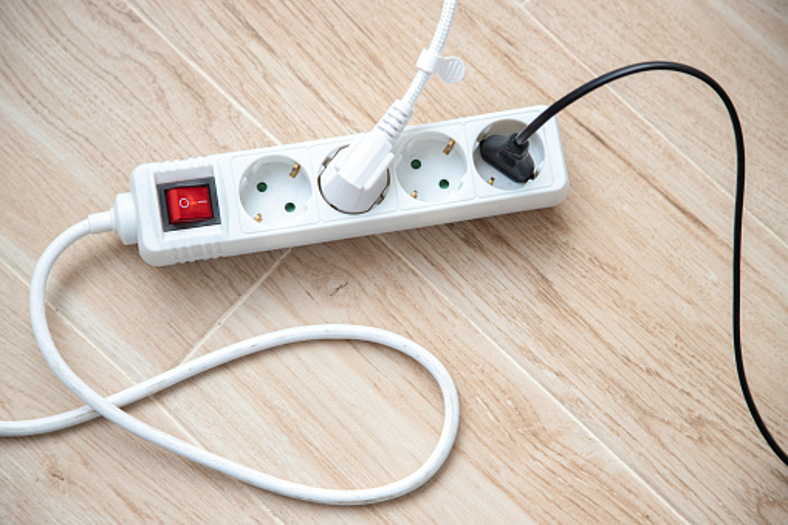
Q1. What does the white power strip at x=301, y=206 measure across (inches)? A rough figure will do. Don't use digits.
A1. two inches

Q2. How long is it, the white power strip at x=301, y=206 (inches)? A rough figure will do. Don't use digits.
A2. ten inches

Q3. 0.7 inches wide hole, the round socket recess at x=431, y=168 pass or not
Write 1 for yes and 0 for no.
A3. 0

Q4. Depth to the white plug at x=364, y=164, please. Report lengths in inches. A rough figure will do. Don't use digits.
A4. twenty-three inches

